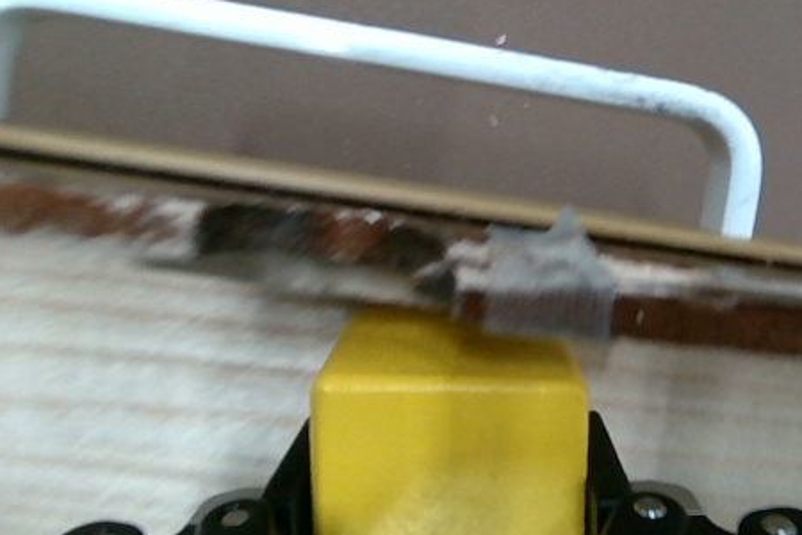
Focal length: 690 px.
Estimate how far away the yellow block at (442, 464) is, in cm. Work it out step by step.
Physical size ≈ 4.9 cm
Endpoints: (312, 464), (585, 464)
Size in the image = 585 - 312 = 273 px
Distance = focal length × physical size / size in the image = 690 × 4.9 / 273 = 12.4 cm
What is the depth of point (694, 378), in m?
0.176
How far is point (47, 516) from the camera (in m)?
0.164
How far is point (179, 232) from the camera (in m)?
0.098
